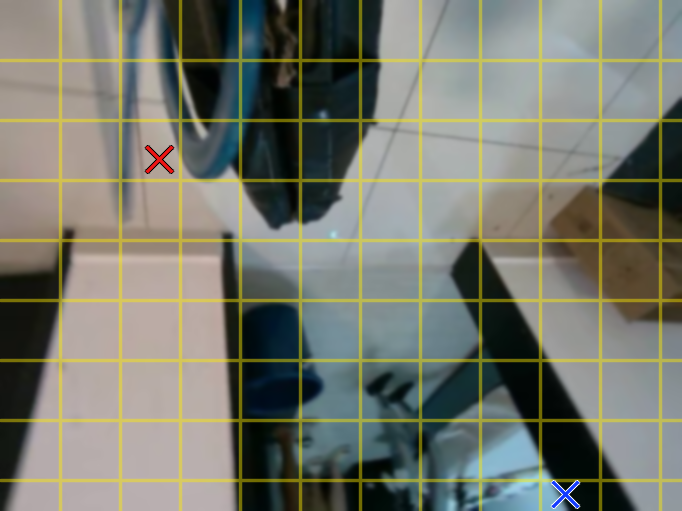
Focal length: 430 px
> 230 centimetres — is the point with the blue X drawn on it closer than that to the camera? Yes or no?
yes
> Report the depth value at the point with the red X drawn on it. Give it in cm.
85.6
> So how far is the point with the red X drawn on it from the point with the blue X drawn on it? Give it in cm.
116.4
